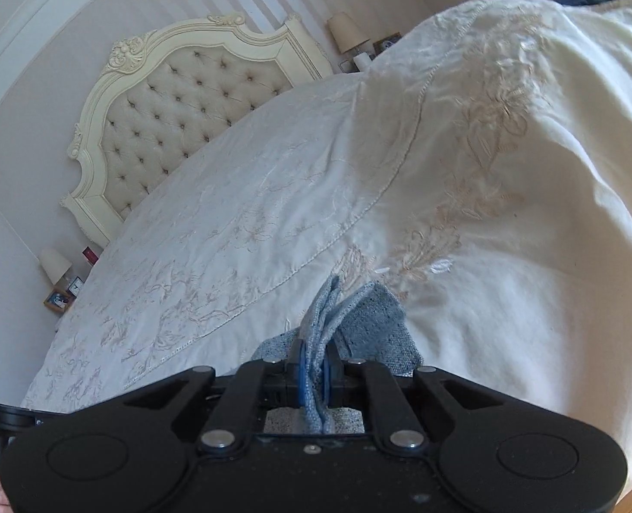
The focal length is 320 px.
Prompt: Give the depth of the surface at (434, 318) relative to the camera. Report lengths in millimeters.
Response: 194 millimeters.

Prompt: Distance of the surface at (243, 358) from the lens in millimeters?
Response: 291 millimeters.

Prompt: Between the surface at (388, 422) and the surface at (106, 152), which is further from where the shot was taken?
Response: The surface at (106, 152).

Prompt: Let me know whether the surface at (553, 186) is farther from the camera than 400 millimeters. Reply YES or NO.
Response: NO.

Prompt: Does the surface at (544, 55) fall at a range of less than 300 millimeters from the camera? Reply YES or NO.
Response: YES.

